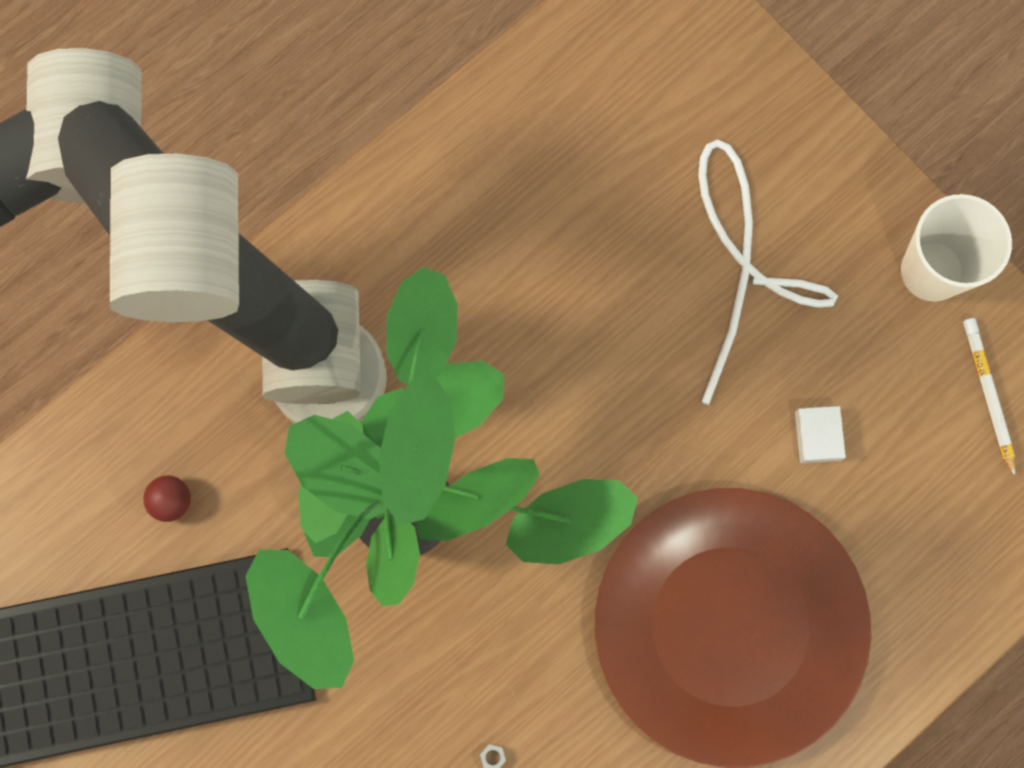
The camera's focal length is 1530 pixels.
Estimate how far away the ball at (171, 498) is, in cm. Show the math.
Real size ≈ 3.9 cm
Opposite edges: (143, 498), (190, 498)
Apparent size = 190 − 143 = 47 px
Depth = focal length × real size / apparent size = 1530 × 3.9 / 47 = 127.0 cm
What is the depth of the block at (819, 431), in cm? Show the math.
Real size ≈ 4.6 cm
Opposite edges: (817, 408), (822, 461)
Apparent size = √((822 − 817)² + (461 − 408)²) = 53 px
Depth = focal length × real size / apparent size = 1530 × 4.6 / 53 = 132.8 cm
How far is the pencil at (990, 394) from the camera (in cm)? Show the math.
Real size ≈ 14.0 cm
Opposite edges: (969, 319), (1013, 473)
Apparent size = √((1013 − 969)² + (473 − 319)²) = 160 px
Depth = focal length × real size / apparent size = 1530 × 14.0 / 160 = 133.9 cm
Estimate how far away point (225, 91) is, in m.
2.26
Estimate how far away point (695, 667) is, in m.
1.29
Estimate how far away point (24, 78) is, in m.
2.26
